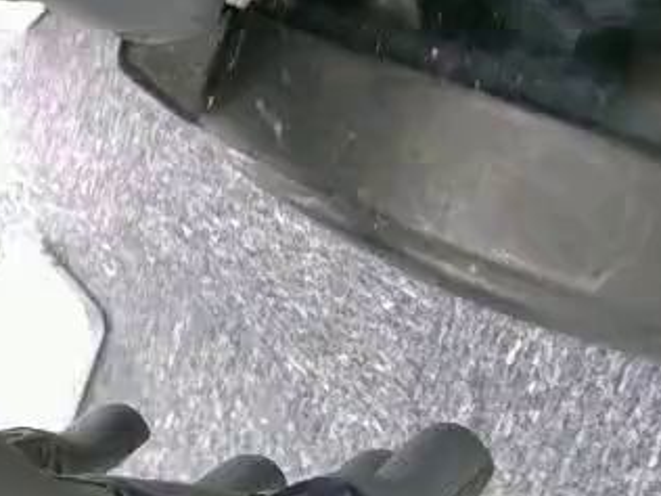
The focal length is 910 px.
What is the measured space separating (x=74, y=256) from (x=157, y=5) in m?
0.913

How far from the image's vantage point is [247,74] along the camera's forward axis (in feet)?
0.328

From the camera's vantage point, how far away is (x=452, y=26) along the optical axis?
89mm

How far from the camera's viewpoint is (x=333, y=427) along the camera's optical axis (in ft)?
2.255

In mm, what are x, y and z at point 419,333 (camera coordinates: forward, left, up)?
(658, -61, -61)

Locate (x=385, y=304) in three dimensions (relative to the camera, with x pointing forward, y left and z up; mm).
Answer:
(682, -39, -42)

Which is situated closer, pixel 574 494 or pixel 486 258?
pixel 486 258

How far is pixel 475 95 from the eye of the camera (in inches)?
3.39

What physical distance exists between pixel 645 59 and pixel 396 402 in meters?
0.585

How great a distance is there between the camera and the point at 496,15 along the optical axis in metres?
0.087

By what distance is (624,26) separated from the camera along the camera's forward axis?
0.277 ft

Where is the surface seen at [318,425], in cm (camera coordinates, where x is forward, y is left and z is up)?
(69.8, 1.1, -13.6)

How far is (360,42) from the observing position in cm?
9.3

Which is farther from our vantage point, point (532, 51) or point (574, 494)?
point (574, 494)

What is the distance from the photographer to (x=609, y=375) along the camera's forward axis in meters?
0.559

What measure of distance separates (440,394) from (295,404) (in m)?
0.133

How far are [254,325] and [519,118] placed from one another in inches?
27.38

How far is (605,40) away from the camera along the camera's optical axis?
85mm

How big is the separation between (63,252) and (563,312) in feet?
3.087

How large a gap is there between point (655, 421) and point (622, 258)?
487mm
